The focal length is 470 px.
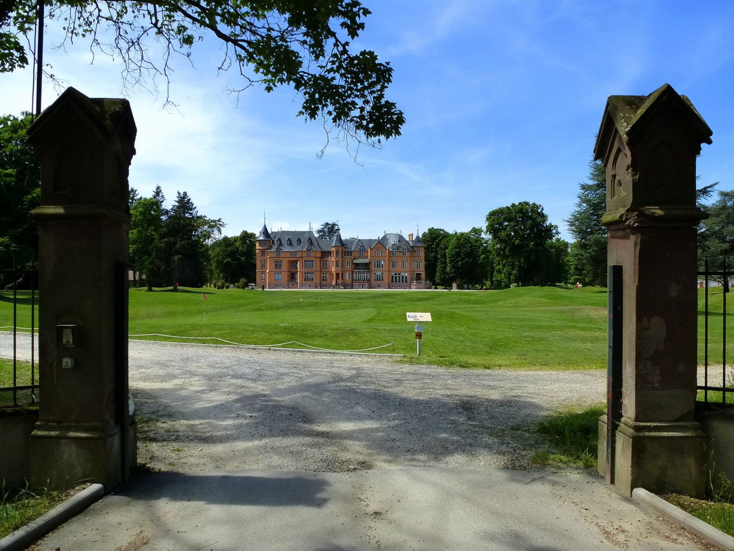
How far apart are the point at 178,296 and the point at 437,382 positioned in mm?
44426

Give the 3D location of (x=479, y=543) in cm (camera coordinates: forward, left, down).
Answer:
(369, -89, 212)

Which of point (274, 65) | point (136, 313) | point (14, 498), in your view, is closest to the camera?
point (14, 498)

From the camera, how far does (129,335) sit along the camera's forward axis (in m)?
20.4

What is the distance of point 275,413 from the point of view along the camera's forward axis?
779 cm

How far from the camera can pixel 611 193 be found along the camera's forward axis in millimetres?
5293

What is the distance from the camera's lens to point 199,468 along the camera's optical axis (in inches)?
212

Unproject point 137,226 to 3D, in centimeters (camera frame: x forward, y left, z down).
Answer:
(7412, 3658, -775)

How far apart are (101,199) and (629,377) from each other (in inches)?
224

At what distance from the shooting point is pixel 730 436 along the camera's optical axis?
4.70 m

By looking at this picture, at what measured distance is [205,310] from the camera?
40.8m

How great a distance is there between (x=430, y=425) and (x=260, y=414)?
281 cm

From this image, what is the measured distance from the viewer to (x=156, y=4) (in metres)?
8.56

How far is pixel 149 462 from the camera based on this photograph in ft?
18.3

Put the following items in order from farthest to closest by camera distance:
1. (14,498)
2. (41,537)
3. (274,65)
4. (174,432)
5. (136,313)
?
(136,313)
(274,65)
(174,432)
(14,498)
(41,537)

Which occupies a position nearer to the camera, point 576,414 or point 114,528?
point 114,528

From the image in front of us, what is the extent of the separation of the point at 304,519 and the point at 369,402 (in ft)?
15.2

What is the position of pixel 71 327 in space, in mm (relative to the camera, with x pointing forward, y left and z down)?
(4633, 2944, 515)

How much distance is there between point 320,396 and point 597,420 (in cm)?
492

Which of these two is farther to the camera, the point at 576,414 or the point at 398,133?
the point at 398,133

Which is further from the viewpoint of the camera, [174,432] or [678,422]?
[174,432]

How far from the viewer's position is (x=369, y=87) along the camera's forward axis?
8992 millimetres

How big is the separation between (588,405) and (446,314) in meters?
17.8
